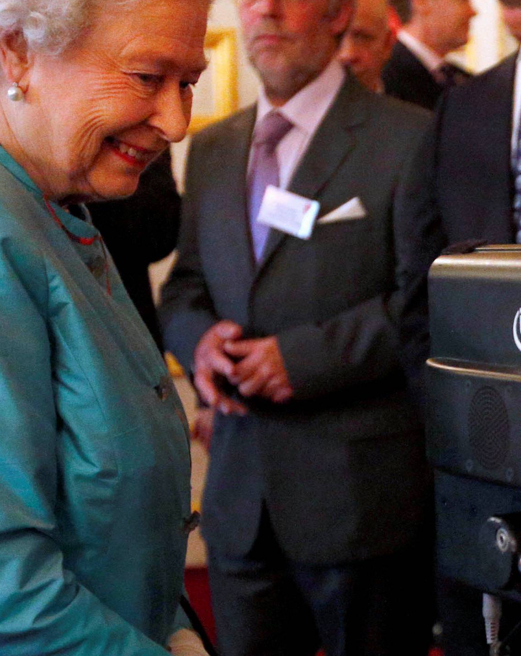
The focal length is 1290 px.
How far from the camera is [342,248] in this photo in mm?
2644

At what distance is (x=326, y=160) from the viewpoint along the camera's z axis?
8.85 ft

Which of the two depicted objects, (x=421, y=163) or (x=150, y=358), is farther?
(x=421, y=163)

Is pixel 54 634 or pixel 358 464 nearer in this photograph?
pixel 54 634

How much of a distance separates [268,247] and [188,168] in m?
0.38

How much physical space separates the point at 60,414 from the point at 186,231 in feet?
5.69

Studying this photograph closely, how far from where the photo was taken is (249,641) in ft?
8.77

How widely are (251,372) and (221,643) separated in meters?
0.62

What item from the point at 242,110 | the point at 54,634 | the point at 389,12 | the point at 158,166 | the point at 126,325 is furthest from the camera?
the point at 389,12

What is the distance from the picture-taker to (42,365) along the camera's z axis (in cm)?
117

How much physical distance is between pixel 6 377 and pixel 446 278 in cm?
40

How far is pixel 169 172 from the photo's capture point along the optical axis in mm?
2530

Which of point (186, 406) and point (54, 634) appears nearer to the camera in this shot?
point (54, 634)

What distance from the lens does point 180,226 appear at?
2.80 m

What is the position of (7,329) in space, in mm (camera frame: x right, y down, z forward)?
(-222, 1, 1135)

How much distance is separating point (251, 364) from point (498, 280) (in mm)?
1474

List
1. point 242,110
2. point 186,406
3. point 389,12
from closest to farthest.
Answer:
point 242,110 → point 186,406 → point 389,12

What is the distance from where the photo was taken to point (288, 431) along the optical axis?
2620 mm

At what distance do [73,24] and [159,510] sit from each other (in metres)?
0.48

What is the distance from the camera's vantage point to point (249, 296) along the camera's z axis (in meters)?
2.71

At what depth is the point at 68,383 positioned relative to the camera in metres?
1.21

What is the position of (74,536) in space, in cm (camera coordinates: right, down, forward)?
(-18, 20, 123)

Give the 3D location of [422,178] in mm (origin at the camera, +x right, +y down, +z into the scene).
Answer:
(314, -290, 2508)
